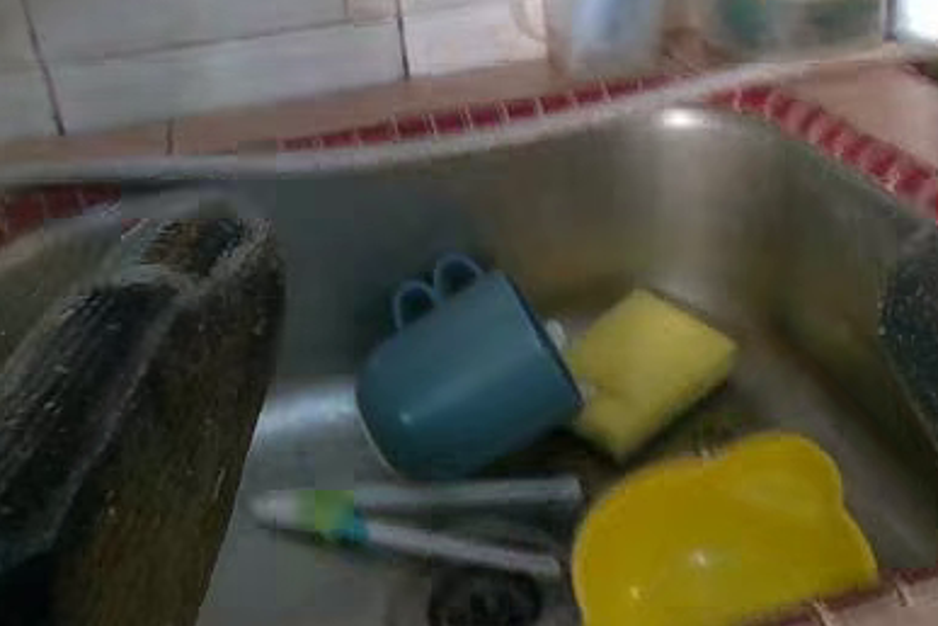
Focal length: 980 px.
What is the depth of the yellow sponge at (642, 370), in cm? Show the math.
True size ≈ 6.7 cm
Edge pixels: (601, 319), (677, 414)
Apparent size = √((677 − 601)² + (414 − 319)²) = 122 px
Depth = focal length × true size ÷ apparent size = 980 × 6.7 ÷ 122 = 53.8 cm
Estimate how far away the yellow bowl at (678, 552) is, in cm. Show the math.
True size ≈ 10.9 cm
Edge pixels: (574, 588), (840, 498)
Apparent size = √((840 − 574)² + (588 − 498)²) = 281 px
Depth = focal length × true size ÷ apparent size = 980 × 10.9 ÷ 281 = 38.0 cm
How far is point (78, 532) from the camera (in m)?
0.06
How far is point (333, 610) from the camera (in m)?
0.43
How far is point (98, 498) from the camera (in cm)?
6.2
